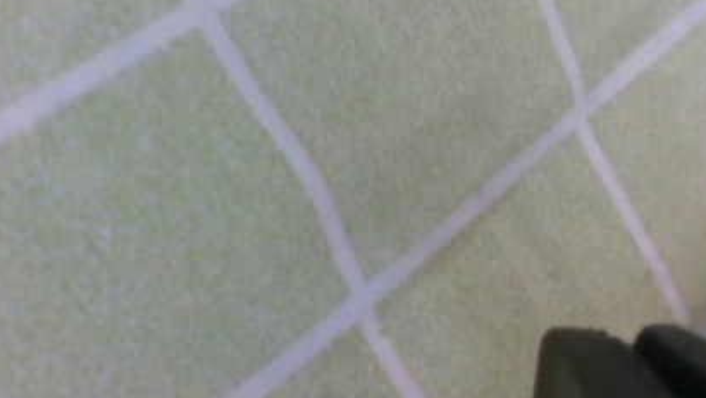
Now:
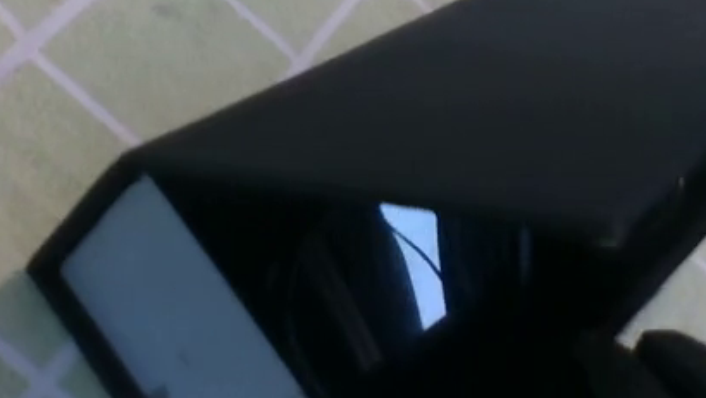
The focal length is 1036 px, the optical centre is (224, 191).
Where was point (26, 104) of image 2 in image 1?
[562, 194]
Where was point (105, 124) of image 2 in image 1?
[632, 234]
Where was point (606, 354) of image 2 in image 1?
on the gripper
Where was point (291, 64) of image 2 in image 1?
out of view
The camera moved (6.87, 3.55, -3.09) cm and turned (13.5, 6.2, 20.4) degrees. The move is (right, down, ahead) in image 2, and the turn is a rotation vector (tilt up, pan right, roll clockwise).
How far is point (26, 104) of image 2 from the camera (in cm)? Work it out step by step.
Same point in image 1: (562, 194)
Lens distortion: small
Corrected for the turn = (562, 194) rotated by (-13.5, -6.2, -20.4) degrees = (471, 335)
Disparity in x = 471 - 26 = 445 px
Pixels from centre = 471 - 224 = 247 px
Depth = (focal length * move right - pixels from centre * move ahead) / disparity = (1036 * 6.87 - 247 * (-3.09)) / 445 = (7117.32 - (-763.23)) / 445 = 7880.55 / 445 = 17.7 cm
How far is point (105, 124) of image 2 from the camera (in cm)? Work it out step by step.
Same point in image 1: (632, 234)
Lens distortion: small
Corrected for the turn = (632, 234) rotated by (-13.5, -6.2, -20.4) degrees = (549, 348)
Disparity in x = 549 - 105 = 444 px
Pixels from centre = 549 - 224 = 325 px
Depth = (focal length * move right - pixels from centre * move ahead) / disparity = (1036 * 6.87 - 325 * (-3.09)) / 444 = (7117.32 - (-1004.25)) / 444 = 8121.57 / 444 = 18.3 cm
